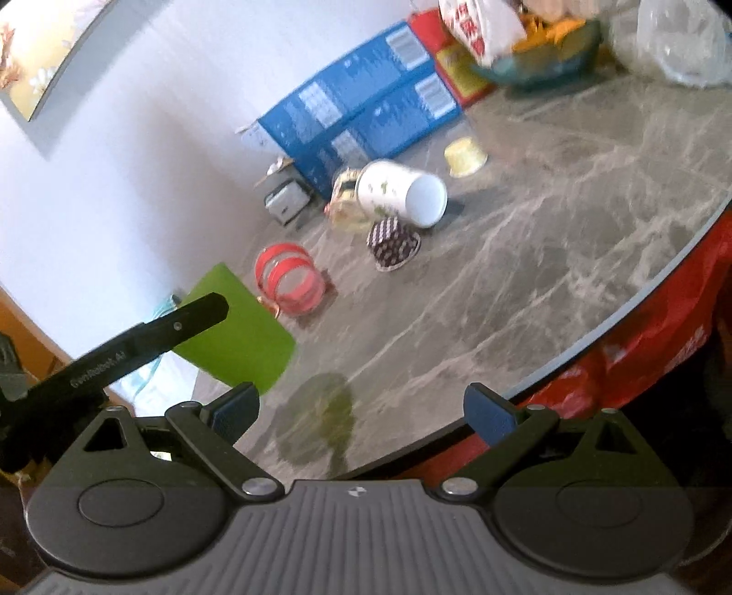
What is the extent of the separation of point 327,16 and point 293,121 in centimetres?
38.8

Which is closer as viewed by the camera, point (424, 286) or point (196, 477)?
point (196, 477)

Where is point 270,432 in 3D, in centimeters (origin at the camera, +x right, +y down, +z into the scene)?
(-7.9, 10.6, 26.8)

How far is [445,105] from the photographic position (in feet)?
1.694

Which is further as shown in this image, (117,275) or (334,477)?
(117,275)

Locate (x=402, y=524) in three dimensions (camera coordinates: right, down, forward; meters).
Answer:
(0.006, 0.035, 0.047)

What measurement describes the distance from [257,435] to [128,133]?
0.859 meters

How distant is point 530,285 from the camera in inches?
7.79

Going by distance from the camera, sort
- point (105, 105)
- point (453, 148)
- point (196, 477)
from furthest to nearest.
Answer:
1. point (105, 105)
2. point (453, 148)
3. point (196, 477)

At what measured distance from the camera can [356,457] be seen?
0.198 m

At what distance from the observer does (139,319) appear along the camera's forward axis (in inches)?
37.41

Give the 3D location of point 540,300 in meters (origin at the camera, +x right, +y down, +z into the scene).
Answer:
(0.107, -0.004, 0.186)

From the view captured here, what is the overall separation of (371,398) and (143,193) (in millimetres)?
880

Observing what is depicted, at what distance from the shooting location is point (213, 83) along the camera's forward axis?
25.20 inches

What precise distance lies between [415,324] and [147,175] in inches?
33.85

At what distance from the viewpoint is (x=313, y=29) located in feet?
1.988

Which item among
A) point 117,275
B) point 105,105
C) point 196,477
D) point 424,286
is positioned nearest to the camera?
point 196,477

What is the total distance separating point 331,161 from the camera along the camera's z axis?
1.840ft

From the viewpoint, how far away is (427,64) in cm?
47.3

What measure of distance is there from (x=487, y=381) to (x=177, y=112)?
89.0 cm

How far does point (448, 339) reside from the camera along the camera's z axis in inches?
8.52

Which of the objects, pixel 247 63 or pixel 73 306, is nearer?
pixel 247 63

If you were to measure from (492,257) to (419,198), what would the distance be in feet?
0.328
